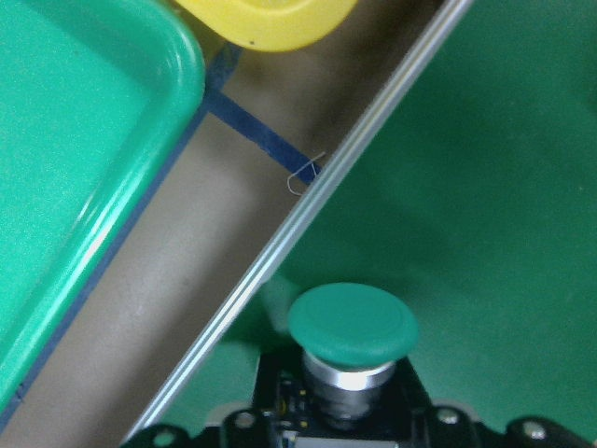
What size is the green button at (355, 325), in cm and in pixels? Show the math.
Real span ≈ 3.9 cm
Edge pixels: (289, 325), (416, 325)
Span in pixels = 416 − 289 = 127 px
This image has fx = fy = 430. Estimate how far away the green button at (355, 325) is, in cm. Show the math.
Depth = focal length × real span / span in pixels = 430 × 3.9 / 127 = 13.2 cm
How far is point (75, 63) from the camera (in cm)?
18.5
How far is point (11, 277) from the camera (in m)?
0.208
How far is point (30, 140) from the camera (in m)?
0.192
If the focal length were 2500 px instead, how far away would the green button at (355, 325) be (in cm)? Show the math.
Depth = focal length × real span / span in pixels = 2500 × 3.9 / 127 = 76.8 cm
